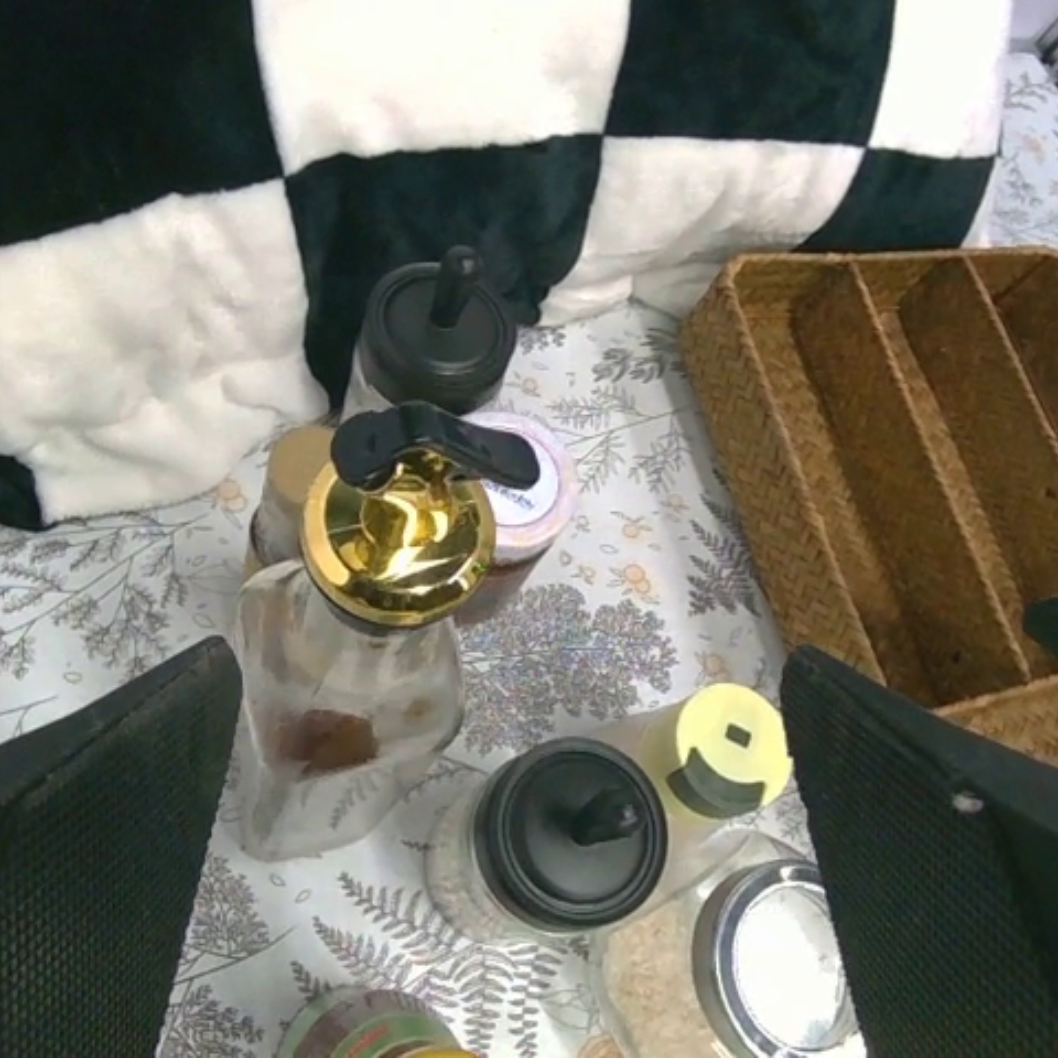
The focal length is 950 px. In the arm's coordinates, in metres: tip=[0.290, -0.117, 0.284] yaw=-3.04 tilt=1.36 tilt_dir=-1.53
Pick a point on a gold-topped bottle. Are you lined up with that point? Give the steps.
Gold-topped bottle: pixel (344, 638)
Spot straight below the gripper: (339, 883)
Error right in the image: about -0.024 m
Error up in the image: about 0.015 m
Image right, in the arm's axes = (cos(yaw), sin(yaw)) = (cos(-3.04), sin(-3.04)) = (-0.995, -0.101)
Image up, in the arm's axes = (-sin(yaw), cos(yaw)) = (0.101, -0.995)
Move = error right * image right + error up * image up = -0.024 * (-0.995, -0.101) + 0.015 * (0.101, -0.995) = (0.025, -0.013) m
New position = tip + move = (0.290, -0.117) + (0.025, -0.013) = (0.315, -0.130) m
Distance to move = sqrt(0.025^2 + (-0.013)^2) = 0.028 m
Lined up (within 0.02 m)? 0.028 >= 0.02, so no
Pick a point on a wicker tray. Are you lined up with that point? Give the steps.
Wicker tray: pixel (856, 424)
Spot straight below the gripper: (339, 883)
Error right in the image: about 0.260 m
Error up in the image: about 0.248 m
Image right, in the arm's axes = (cos(yaw), sin(yaw)) = (cos(-3.04), sin(-3.04)) = (-0.995, -0.101)
Image up, in the arm's axes = (-sin(yaw), cos(yaw)) = (0.101, -0.995)
Move = error right * image right + error up * image up = 0.260 * (-0.995, -0.101) + 0.248 * (0.101, -0.995) = (-0.234, -0.273) m
New position = tip + move = (0.290, -0.117) + (-0.234, -0.273) = (0.056, -0.390) m
Distance to move = sqrt((-0.234)^2 + (-0.273)^2) = 0.360 m
Lined up (within 0.02 m)? 0.360 >= 0.02, so no
